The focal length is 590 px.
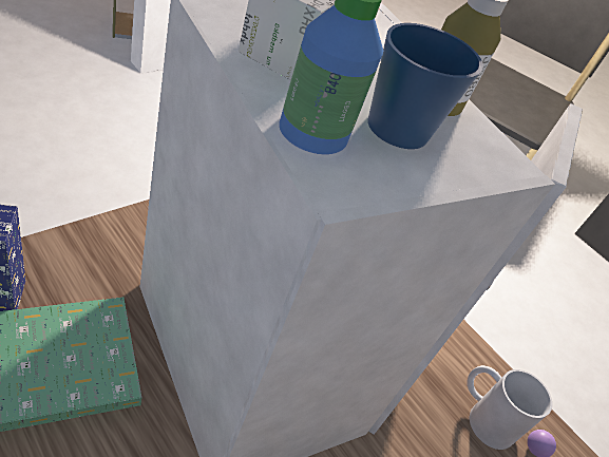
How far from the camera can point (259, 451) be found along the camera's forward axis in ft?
2.274

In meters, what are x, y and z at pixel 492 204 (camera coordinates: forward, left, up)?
(0.487, -0.154, 0.020)

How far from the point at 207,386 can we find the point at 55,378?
0.739 feet

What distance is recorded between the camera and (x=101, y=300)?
0.855m

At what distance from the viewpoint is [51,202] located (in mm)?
1771

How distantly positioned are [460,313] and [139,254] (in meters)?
0.545

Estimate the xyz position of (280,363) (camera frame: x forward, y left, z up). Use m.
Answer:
(0.535, 0.022, -0.123)

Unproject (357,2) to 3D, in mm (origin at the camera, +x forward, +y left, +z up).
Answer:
(383, -34, 148)

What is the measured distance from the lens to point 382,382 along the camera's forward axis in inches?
27.75

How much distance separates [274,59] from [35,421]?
1.779 ft

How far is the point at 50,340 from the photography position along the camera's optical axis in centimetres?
79.0

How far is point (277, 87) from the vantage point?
0.505m

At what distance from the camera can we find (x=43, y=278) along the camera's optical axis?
0.881 metres

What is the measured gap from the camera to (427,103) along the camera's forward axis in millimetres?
450

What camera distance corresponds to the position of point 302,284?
1.462 ft
